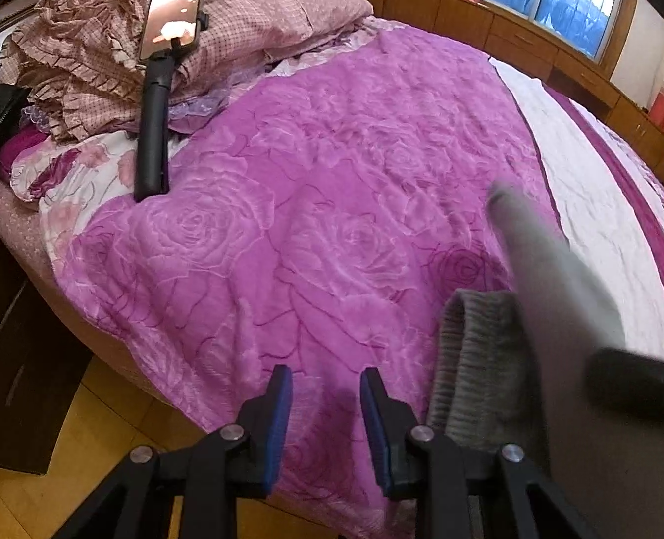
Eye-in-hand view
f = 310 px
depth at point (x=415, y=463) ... 0.066 metres.
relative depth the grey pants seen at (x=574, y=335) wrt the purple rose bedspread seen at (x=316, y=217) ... -0.102 metres.
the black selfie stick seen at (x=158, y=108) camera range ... 0.216 metres.
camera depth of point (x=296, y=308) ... 0.148 metres.
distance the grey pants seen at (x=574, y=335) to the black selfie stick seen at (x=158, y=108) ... 0.331 metres.
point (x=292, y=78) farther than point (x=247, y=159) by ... 0.152 metres.
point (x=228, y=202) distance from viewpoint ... 0.187 metres.
